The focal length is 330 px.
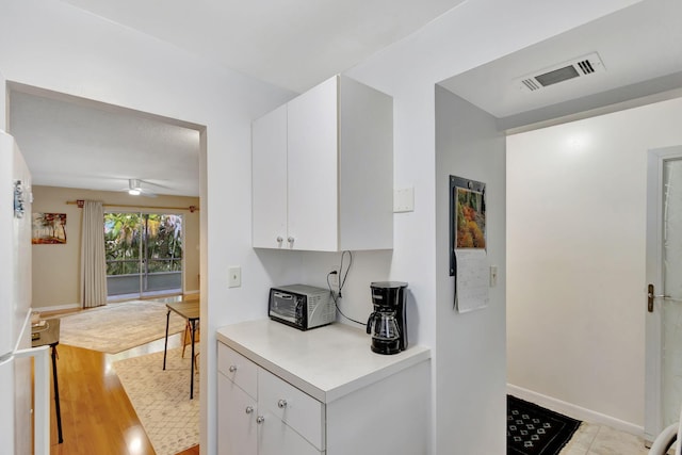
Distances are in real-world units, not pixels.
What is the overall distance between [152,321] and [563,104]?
20.0 feet

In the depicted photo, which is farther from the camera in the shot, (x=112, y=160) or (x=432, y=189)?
(x=112, y=160)

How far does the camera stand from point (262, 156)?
1.93 metres

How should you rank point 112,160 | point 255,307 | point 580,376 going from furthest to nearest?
point 112,160 > point 580,376 > point 255,307

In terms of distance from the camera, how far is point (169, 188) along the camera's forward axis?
6355 mm

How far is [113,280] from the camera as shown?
735 centimetres

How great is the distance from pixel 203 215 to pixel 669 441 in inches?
78.8

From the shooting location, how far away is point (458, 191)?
64.9 inches

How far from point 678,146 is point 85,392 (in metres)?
5.07

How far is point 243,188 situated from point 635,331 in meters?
2.86

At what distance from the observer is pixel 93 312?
239 inches

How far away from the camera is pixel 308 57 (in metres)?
1.84

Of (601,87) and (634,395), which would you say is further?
(634,395)

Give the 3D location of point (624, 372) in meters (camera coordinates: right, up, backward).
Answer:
(2.03, -1.04, -2.33)

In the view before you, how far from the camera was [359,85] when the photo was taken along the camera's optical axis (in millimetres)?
1538

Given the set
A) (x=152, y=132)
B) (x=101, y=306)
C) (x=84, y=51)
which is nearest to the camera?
(x=84, y=51)

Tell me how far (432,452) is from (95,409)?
2816 mm

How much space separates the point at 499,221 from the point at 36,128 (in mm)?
3843

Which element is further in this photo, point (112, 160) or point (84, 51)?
point (112, 160)

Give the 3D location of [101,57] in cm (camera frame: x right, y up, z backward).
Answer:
(-110, 79, -150)

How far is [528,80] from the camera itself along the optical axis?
148cm

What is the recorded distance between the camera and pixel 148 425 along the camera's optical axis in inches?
99.6

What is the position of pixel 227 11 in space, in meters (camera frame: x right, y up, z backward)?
(-0.51, 0.98, -1.47)
